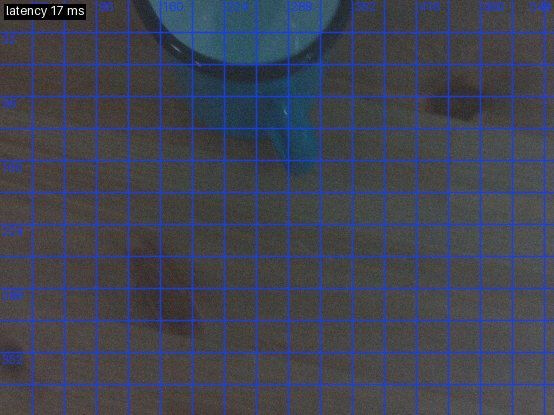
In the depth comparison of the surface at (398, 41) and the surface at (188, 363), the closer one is the surface at (188, 363).
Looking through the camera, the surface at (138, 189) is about 27 cm away.
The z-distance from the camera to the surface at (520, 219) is 28 cm.
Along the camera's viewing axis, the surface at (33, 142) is 28 cm out.
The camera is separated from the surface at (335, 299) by 26 cm.
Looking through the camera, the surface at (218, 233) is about 27 cm away.
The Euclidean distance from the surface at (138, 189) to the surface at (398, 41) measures 17 cm.
